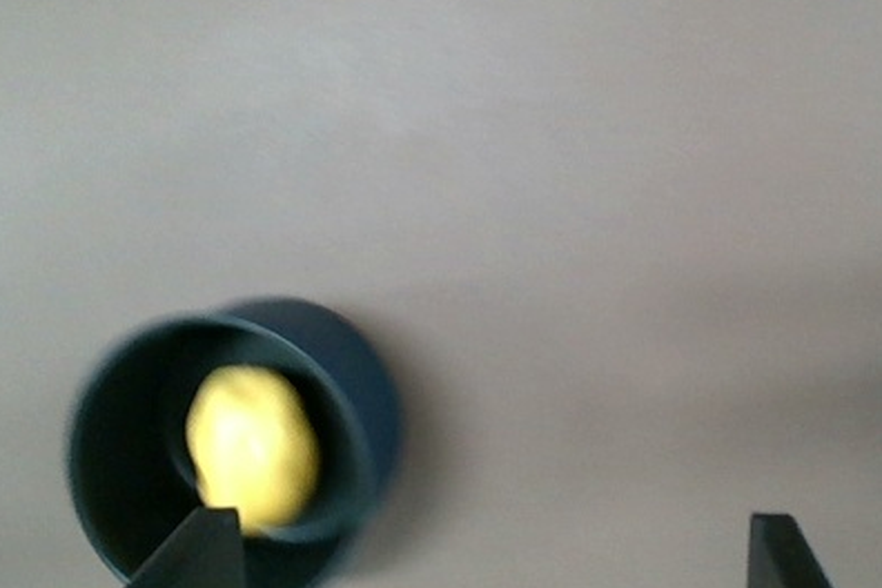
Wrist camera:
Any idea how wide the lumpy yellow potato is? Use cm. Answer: 6.4
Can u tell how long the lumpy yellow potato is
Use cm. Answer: 9.2
